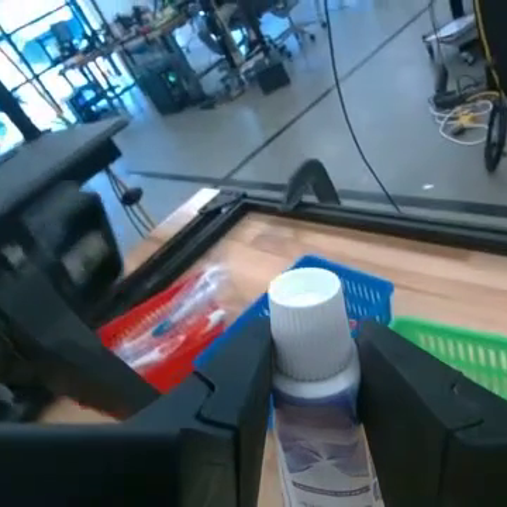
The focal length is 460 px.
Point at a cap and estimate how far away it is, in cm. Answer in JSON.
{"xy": [307, 314], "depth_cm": 9.0}
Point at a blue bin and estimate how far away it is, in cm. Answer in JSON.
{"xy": [368, 289], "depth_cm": 39.5}
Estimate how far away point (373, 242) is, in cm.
51.1
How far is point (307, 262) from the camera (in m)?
0.441
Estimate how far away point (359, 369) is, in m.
0.096
